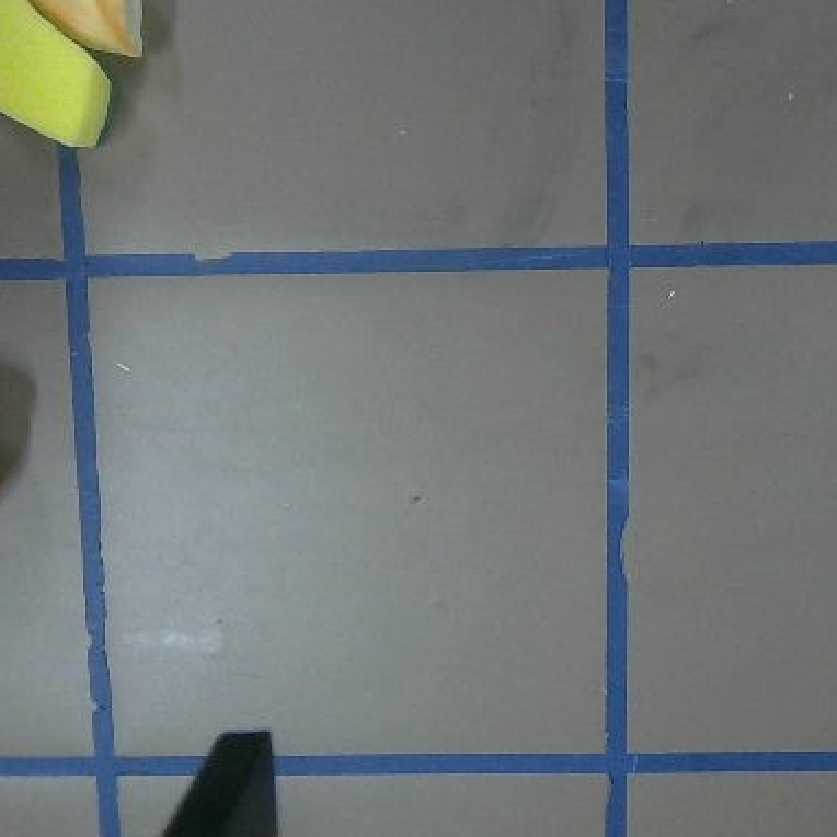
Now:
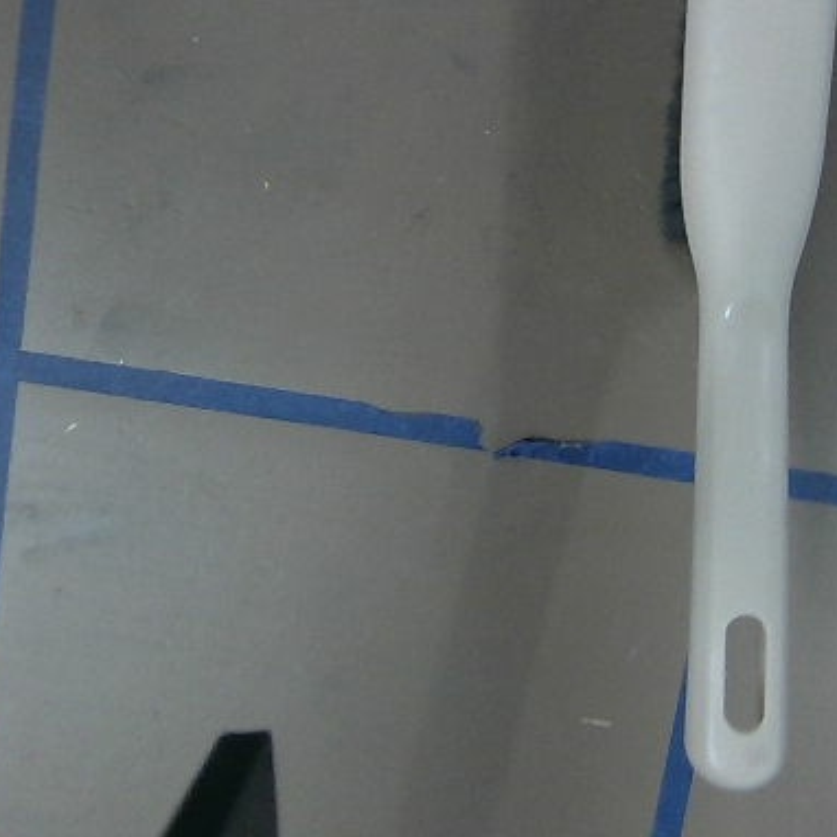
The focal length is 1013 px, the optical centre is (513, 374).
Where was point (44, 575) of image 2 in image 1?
[662, 405]
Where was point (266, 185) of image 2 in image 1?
[790, 96]
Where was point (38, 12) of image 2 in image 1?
[617, 4]
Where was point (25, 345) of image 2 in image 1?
[632, 241]
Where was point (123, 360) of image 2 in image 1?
[702, 240]
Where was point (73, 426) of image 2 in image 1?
[671, 293]
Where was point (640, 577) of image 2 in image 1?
out of view
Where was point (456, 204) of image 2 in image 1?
out of view
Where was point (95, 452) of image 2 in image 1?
[689, 310]
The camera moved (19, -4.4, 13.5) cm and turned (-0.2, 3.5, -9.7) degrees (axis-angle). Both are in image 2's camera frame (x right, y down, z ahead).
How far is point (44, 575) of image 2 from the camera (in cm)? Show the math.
Match in image 1: (662, 405)
Lens distortion: small
Corrected for the turn = (662, 405) rotated by (0.2, -3.5, 9.7) degrees = (593, 421)
Disparity in x = 593 - 44 = 549 px
Pixels from centre = 593 - 513 = 80 px
Depth = (focal length * move right - pixels from centre * move ahead) / disparity = (1013 * 19 - 80 * 13.5) / 549 = (19247 - 1080) / 549 = 18167 / 549 = 33.1 cm
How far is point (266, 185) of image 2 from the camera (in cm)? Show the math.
Match in image 1: (790, 96)
Lens distortion: small
Corrected for the turn = (790, 96) rotated by (0.2, -3.5, 9.7) degrees = (767, 141)
Disparity in x = 767 - 266 = 501 px
Pixels from centre = 767 - 513 = 254 px
Depth = (focal length * move right - pixels from centre * move ahead) / disparity = (1013 * 19 - 254 * 13.5) / 501 = (19247 - 3429) / 501 = 15818 / 501 = 31.6 cm
